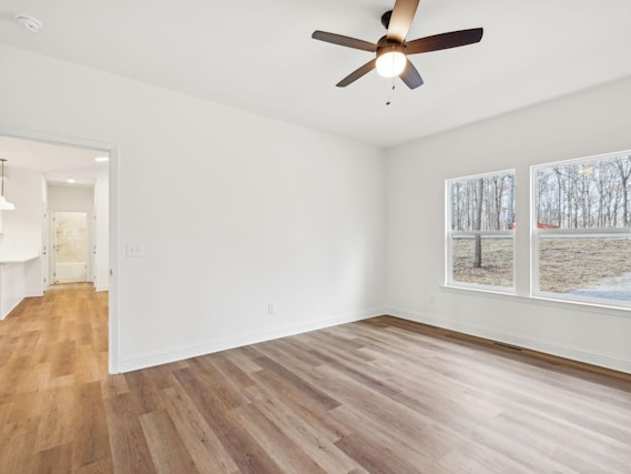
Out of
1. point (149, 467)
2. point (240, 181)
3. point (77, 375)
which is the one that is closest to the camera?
point (149, 467)

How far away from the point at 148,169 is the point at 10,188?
580cm

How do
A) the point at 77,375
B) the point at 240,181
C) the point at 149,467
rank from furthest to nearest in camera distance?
the point at 240,181 → the point at 77,375 → the point at 149,467

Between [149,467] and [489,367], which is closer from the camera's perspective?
[149,467]

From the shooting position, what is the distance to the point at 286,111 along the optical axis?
3.78 meters

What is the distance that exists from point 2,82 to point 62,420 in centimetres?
264

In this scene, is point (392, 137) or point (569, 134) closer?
point (569, 134)

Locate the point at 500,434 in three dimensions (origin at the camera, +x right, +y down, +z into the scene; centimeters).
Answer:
(121, 129, 204)

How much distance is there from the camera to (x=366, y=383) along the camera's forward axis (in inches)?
109

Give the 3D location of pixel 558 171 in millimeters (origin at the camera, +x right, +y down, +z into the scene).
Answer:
(2740, -738, 3533)

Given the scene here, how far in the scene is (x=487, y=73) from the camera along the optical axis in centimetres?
289

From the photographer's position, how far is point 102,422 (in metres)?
2.15

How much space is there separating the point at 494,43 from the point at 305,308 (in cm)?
348

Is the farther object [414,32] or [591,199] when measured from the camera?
[591,199]

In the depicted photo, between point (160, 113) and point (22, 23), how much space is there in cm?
112

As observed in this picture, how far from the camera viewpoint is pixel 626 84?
3.01 meters

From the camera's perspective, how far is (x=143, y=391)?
260 cm

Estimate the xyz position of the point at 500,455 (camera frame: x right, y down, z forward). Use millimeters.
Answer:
(1091, 1289, 1842)

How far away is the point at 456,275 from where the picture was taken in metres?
4.47

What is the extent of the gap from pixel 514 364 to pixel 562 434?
1.20 metres

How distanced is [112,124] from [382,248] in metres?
4.04

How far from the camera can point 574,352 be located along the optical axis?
329 cm

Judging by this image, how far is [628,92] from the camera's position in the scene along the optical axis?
300cm
